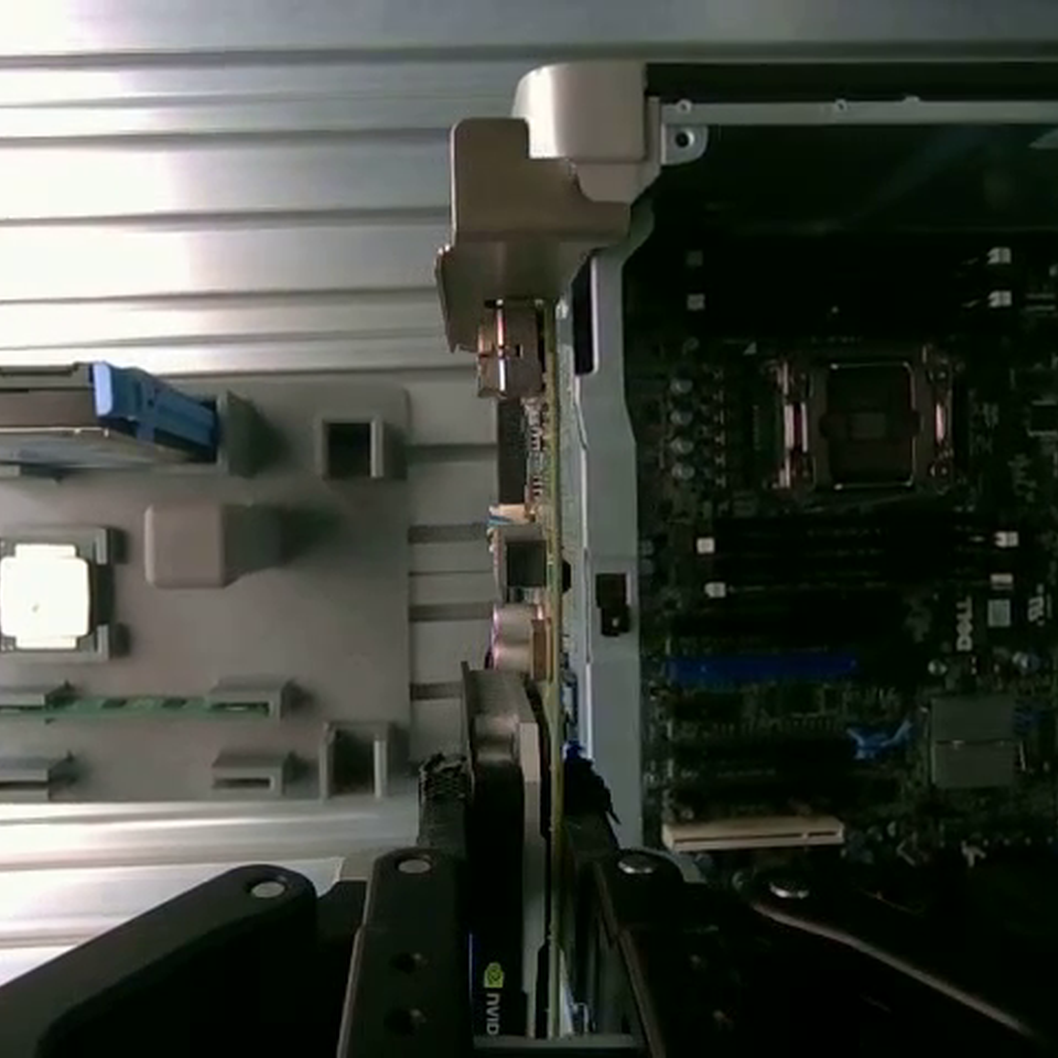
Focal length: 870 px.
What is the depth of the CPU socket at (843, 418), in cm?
43.5
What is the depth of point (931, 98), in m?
0.271
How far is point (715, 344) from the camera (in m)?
0.419
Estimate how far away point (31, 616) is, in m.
0.411
